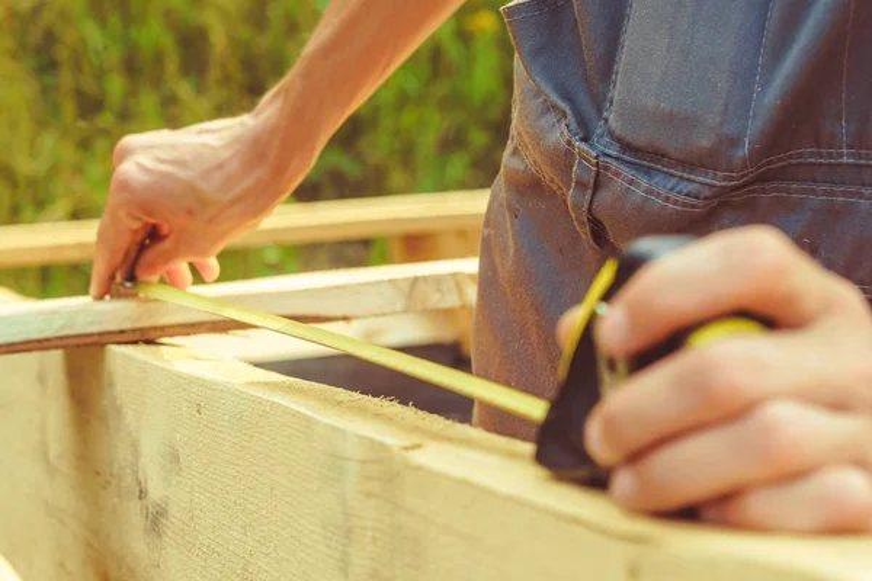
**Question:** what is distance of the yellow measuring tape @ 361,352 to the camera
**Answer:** About 1258 mm.

